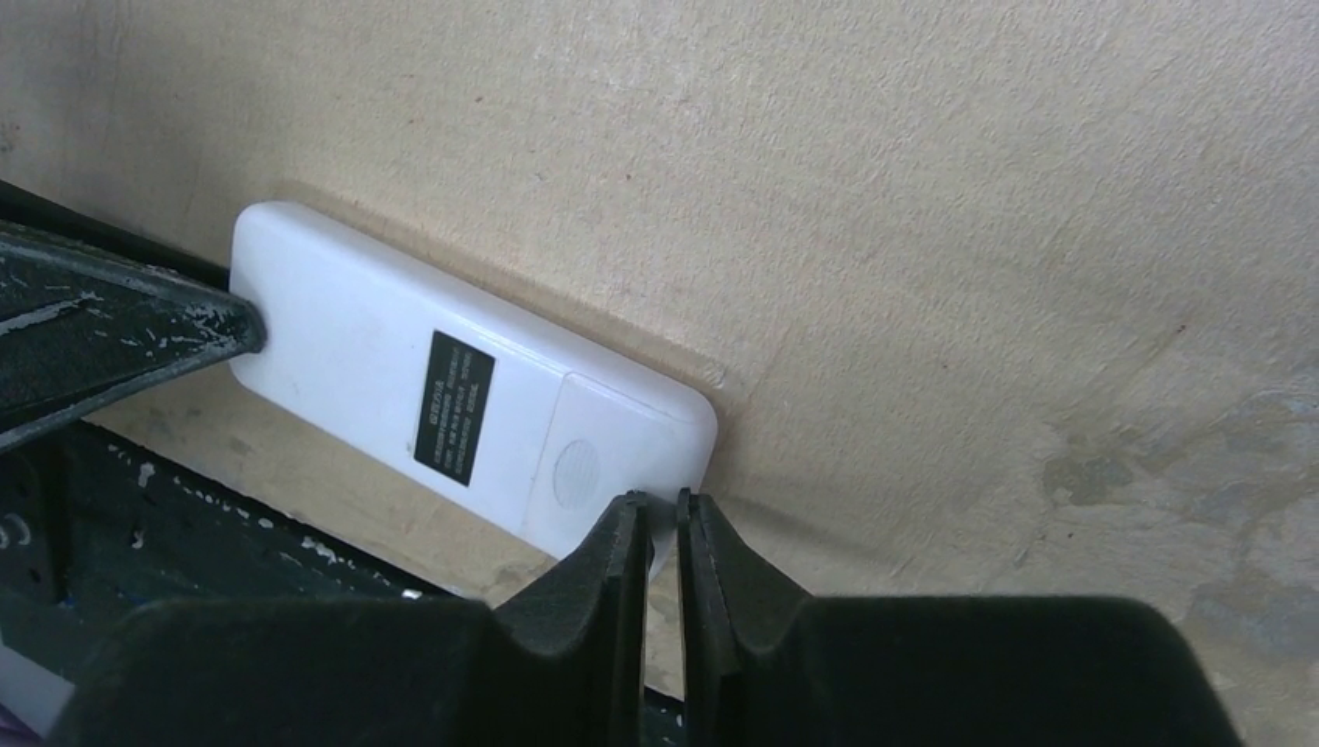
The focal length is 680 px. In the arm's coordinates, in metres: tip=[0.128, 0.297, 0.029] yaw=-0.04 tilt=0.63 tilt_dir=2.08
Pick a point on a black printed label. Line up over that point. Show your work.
Black printed label: at (459, 369)
Going straight down, the gripper lands at: (667, 498)
Error right in the picture ≈ -0.051 m
Error up in the picture ≈ 0.025 m
Picture right, in the arm's axes = (cos(yaw), sin(yaw)) = (cos(-0.04), sin(-0.04)) = (0.999, -0.040)
Picture up, in the arm's axes = (-sin(yaw), cos(yaw)) = (0.040, 0.999)
Move = error right * picture right + error up * picture up = -0.051 * (0.999, -0.040) + 0.025 * (0.040, 0.999) = (-0.050, 0.027) m
New position = tip + move = (0.128, 0.297) + (-0.050, 0.027) = (0.078, 0.324) m
Distance to move = sqrt((-0.050)^2 + 0.027^2) = 0.057 m
Lined up already (within 0.02 m)? 0.057 >= 0.02, so no
